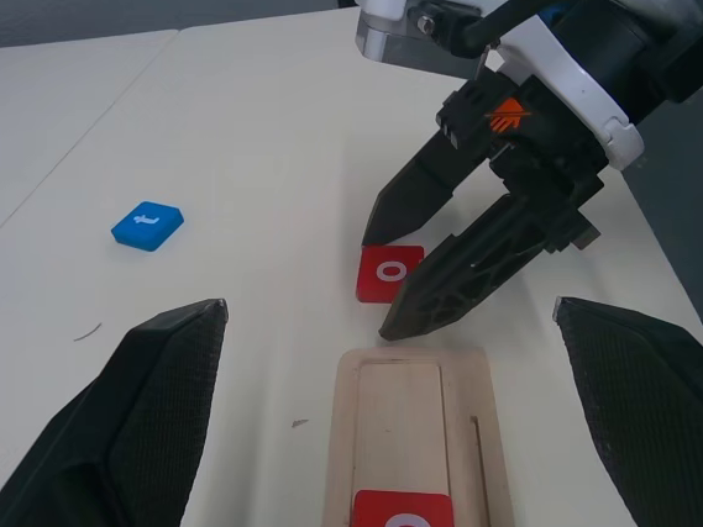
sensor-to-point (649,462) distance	7 cm
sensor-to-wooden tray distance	19 cm
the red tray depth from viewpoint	not in view
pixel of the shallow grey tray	not in frame
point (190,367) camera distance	8 cm
